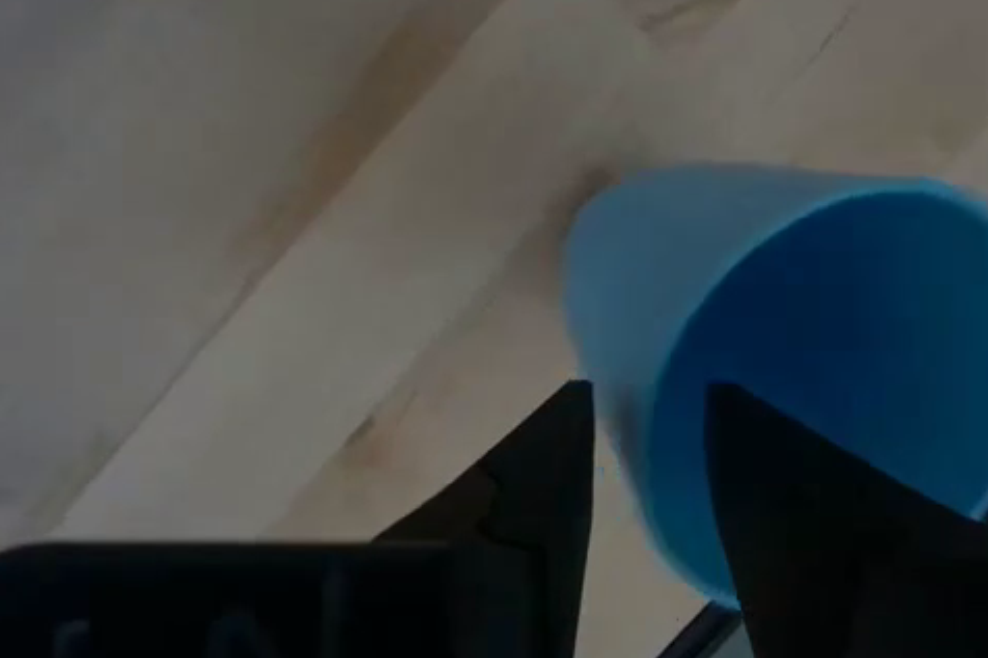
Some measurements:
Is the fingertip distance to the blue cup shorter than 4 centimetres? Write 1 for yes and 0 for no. 0
